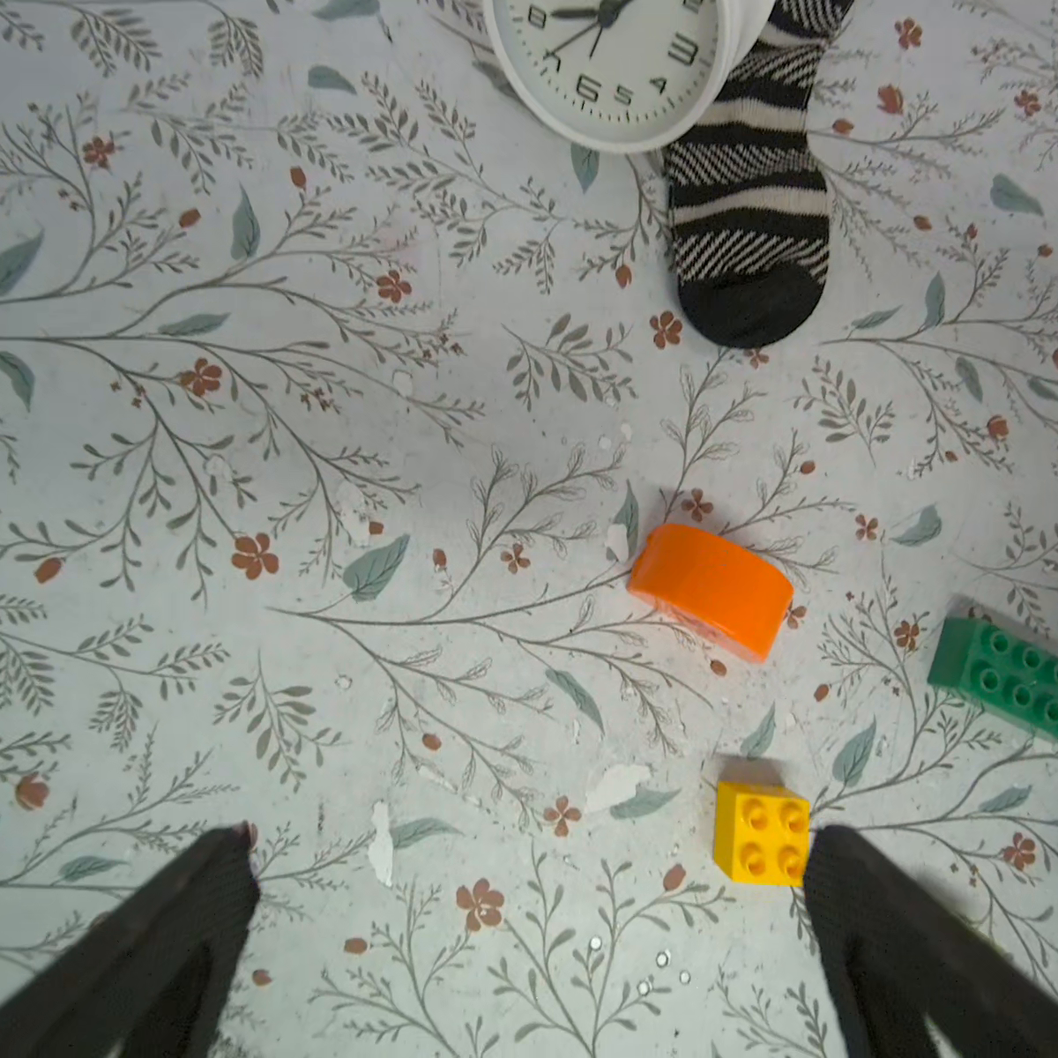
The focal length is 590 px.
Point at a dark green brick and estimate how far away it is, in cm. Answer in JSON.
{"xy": [1040, 692], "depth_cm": 25.7}
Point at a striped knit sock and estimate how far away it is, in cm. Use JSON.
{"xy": [747, 185], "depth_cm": 28.1}
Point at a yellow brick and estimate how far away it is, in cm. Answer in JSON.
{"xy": [758, 817], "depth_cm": 23.9}
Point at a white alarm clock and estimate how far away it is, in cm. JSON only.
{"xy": [617, 71], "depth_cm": 24.5}
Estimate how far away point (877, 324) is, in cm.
29.1
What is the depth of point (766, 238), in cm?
28.0
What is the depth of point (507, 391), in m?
0.267
